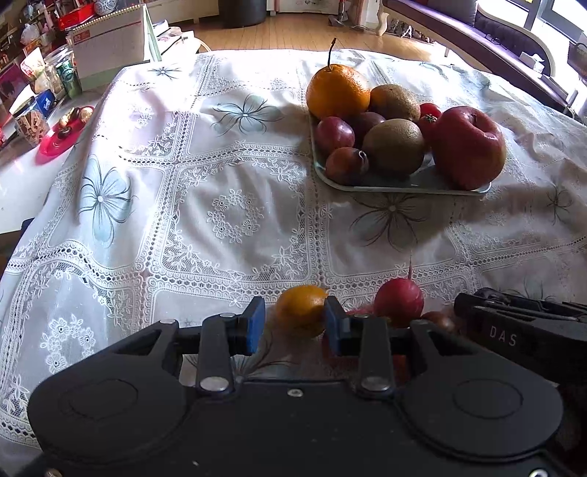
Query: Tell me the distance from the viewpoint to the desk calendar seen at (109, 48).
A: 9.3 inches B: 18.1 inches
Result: B
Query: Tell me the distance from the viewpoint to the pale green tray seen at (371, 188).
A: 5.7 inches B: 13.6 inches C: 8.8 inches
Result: C
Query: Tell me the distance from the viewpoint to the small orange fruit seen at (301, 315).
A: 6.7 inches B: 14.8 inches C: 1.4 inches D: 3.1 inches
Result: A
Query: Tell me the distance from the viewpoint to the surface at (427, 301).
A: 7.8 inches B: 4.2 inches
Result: A
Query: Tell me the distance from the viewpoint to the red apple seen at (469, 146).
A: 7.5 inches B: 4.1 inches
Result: A
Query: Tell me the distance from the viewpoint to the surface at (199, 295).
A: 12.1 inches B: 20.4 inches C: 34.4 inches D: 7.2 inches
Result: D
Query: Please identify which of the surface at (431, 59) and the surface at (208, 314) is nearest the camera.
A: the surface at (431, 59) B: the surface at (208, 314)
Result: B
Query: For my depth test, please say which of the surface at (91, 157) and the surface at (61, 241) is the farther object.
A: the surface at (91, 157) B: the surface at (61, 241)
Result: A
